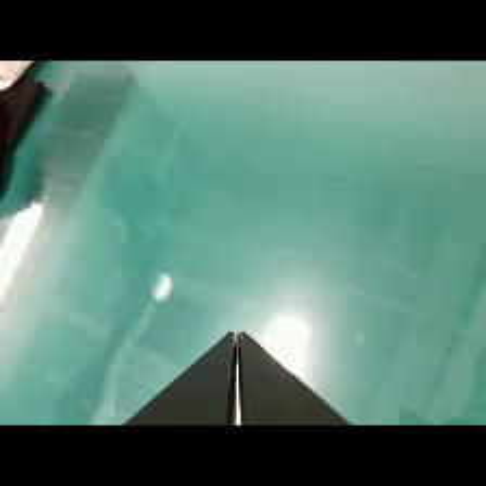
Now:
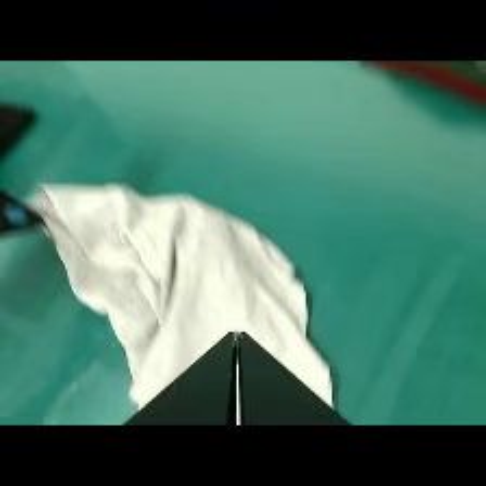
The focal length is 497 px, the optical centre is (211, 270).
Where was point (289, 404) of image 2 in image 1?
on the gripper
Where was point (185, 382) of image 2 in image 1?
on the gripper
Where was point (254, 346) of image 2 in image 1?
on the gripper
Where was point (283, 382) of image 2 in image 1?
on the gripper
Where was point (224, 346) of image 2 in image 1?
on the gripper
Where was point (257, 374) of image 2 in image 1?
on the gripper
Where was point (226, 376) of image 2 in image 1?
on the gripper
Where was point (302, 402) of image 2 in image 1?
on the gripper
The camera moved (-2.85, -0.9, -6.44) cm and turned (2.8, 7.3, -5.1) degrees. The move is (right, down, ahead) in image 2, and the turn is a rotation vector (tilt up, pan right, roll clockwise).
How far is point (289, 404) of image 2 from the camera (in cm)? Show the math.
Same point in image 1: it moves with the camera, so can't triangulate
Depth by eye ≈ 11.1 cm
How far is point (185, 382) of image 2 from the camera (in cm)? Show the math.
Same point in image 1: it moves with the camera, so can't triangulate
Depth by eye ≈ 12.4 cm
